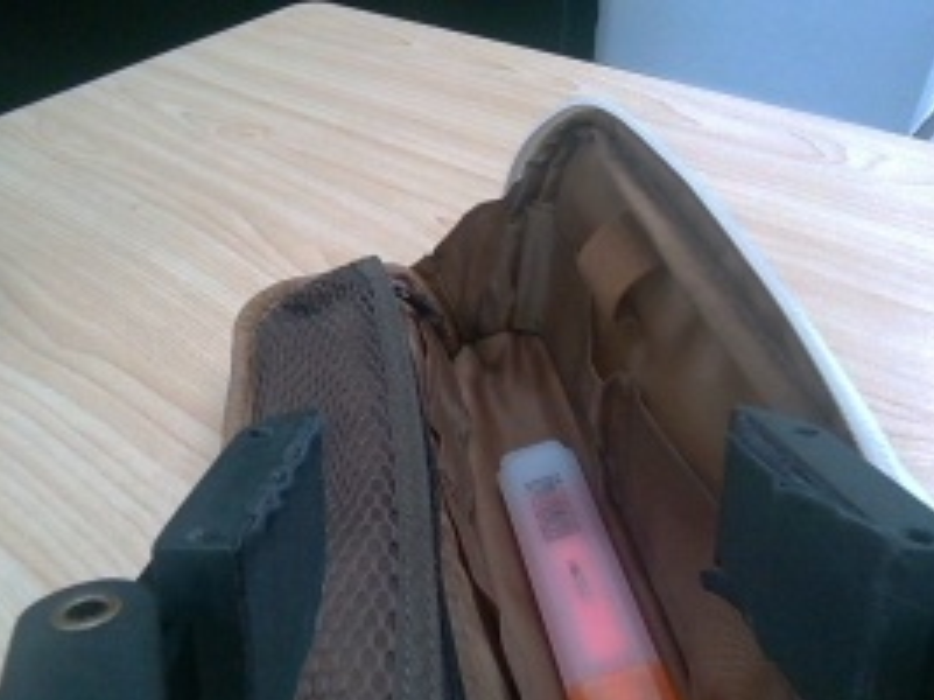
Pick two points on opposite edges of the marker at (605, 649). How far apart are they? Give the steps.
Actual size ≈ 2.5 cm
Edge pixels: (556, 668), (648, 634)
Size in pixels = √((648 - 556)² + (668 - 634)²) = 98 px
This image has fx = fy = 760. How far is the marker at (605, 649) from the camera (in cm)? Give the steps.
Distance from the camera = focal length × actual size / size in pixels = 760 × 2.5 / 98 = 19.4 cm
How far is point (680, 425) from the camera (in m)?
0.168
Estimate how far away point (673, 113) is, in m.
0.446
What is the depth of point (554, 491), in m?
0.233
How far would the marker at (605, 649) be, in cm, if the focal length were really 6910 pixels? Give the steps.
Distance from the camera = focal length × actual size / size in pixels = 6910 × 2.5 / 98 = 176.3 cm
